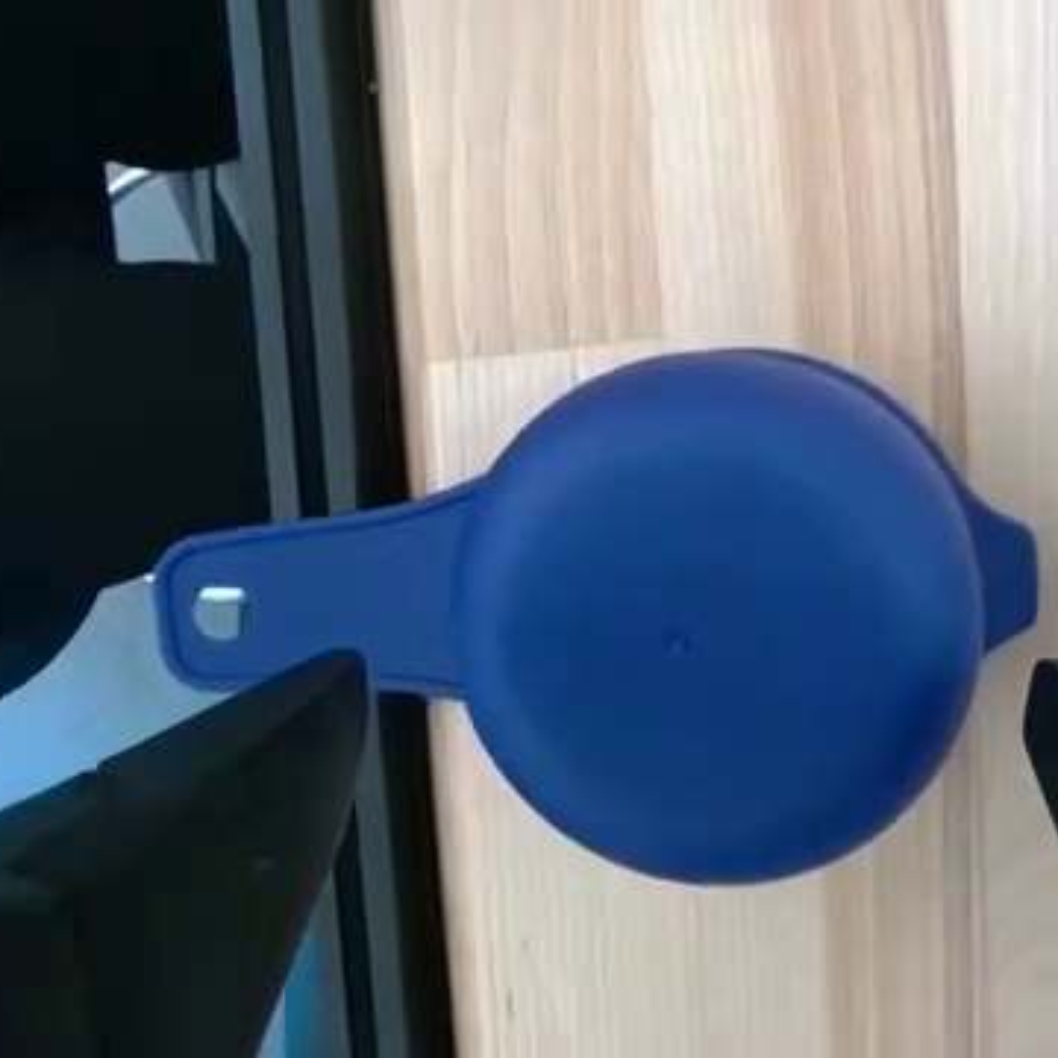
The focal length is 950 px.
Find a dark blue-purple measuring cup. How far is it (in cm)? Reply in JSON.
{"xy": [718, 618], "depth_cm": 10.6}
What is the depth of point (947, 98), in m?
0.138
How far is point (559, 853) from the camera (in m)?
0.167
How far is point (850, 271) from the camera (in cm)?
14.4
